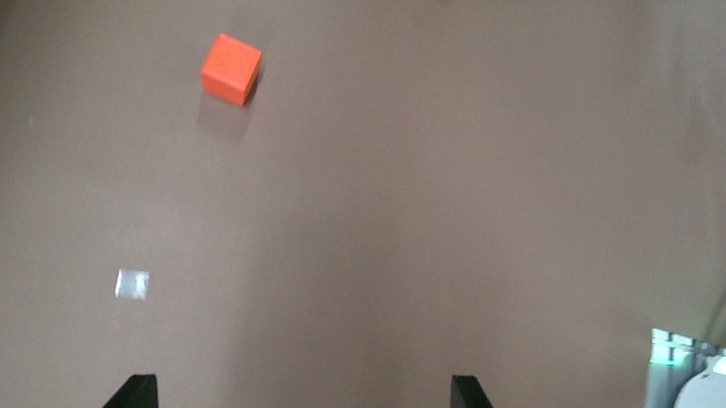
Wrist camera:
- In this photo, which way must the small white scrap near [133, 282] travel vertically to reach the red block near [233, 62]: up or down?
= up
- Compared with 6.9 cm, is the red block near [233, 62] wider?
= No.
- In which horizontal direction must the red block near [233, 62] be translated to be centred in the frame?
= right
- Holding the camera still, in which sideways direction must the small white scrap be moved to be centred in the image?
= right
